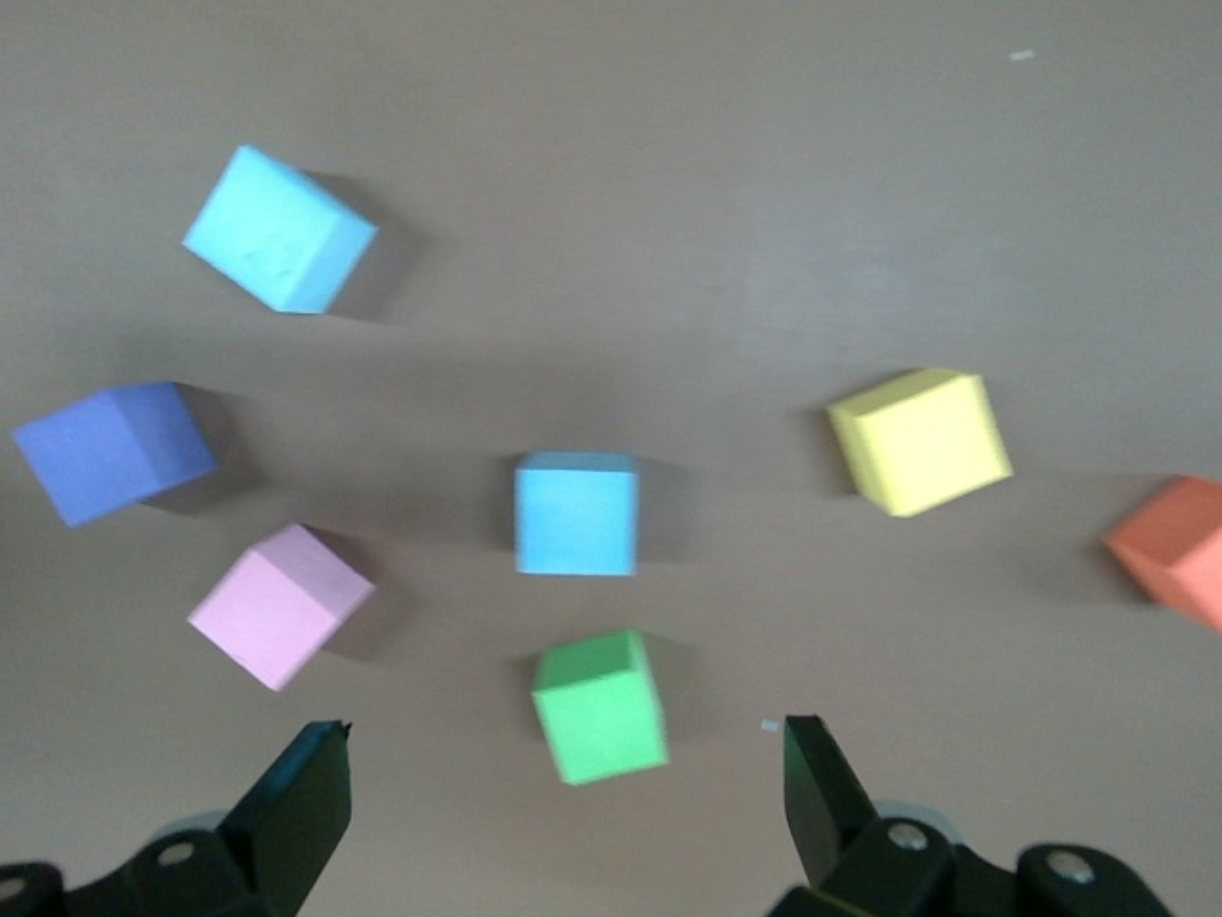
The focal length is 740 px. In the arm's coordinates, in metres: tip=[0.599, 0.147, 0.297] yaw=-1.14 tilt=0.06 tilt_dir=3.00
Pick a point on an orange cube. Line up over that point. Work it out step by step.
Orange cube: pixel (1177, 549)
Going straight down, the gripper lands at: (605, 498)
Offset right in the image ≈ 0.326 m
Offset up in the image ≈ -0.039 m
Image right, in the arm's axes = (cos(yaw), sin(yaw)) = (cos(-1.14), sin(-1.14)) = (0.418, -0.909)
Image up, in the arm's axes = (-sin(yaw), cos(yaw)) = (0.909, 0.418)
Move = offset right × image right + offset up × image up = 0.326 × (0.418, -0.909) + (-0.039) × (0.909, 0.418) = (0.101, -0.313) m
Goal = tip + move = (0.599, 0.147) + (0.101, -0.313) = (0.700, -0.166) m
Length of the move = √(0.101² + (-0.313)²) = 0.329 m
Already lined up (within 0.02 m)? 0.329 ≥ 0.02, so no
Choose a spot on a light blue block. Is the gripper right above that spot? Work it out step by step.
Light blue block: pixel (575, 516)
Going straight down, the gripper lands at: (605, 498)
Offset right in the image ≈ -0.016 m
Offset up in the image ≈ -0.010 m
Image right, in the arm's axes = (cos(yaw), sin(yaw)) = (cos(-1.14), sin(-1.14)) = (0.418, -0.909)
Image up, in the arm's axes = (-sin(yaw), cos(yaw)) = (0.909, 0.418)
Move = offset right × image right + offset up × image up = -0.016 × (0.418, -0.909) + (-0.010) × (0.909, 0.418) = (-0.016, 0.010) m
Goal = tip + move = (0.599, 0.147) + (-0.016, 0.010) = (0.583, 0.157) m
Length of the move = √((-0.016)² + 0.010²) = 0.019 m
Lined up (within 0.02 m)? 0.019 < 0.02, so yes
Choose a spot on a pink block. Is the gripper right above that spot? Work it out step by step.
Pink block: pixel (281, 604)
Going straight down, the gripper lands at: (605, 498)
Offset right in the image ≈ -0.183 m
Offset up in the image ≈ -0.059 m
Image right, in the arm's axes = (cos(yaw), sin(yaw)) = (cos(-1.14), sin(-1.14)) = (0.418, -0.909)
Image up, in the arm's axes = (-sin(yaw), cos(yaw)) = (0.909, 0.418)
Move = offset right × image right + offset up × image up = -0.183 × (0.418, -0.909) + (-0.059) × (0.909, 0.418) = (-0.130, 0.142) m
Goal = tip + move = (0.599, 0.147) + (-0.130, 0.142) = (0.469, 0.289) m
Length of the move = √((-0.130)² + 0.142²) = 0.193 m
Lined up (within 0.02 m)? 0.193 ≥ 0.02, so no
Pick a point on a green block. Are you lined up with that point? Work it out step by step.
Green block: pixel (602, 705)
Going straight down, the gripper lands at: (605, 498)
Offset right in the image ≈ -0.004 m
Offset up in the image ≈ -0.123 m
Image right, in the arm's axes = (cos(yaw), sin(yaw)) = (cos(-1.14), sin(-1.14)) = (0.418, -0.909)
Image up, in the arm's axes = (-sin(yaw), cos(yaw)) = (0.909, 0.418)
Move = offset right × image right + offset up × image up = -0.004 × (0.418, -0.909) + (-0.123) × (0.909, 0.418) = (-0.113, -0.048) m
Goal = tip + move = (0.599, 0.147) + (-0.113, -0.048) = (0.486, 0.099) m
Length of the move = √((-0.113)² + (-0.048)²) = 0.123 m
Lined up (within 0.02 m)? 0.123 ≥ 0.02, so no
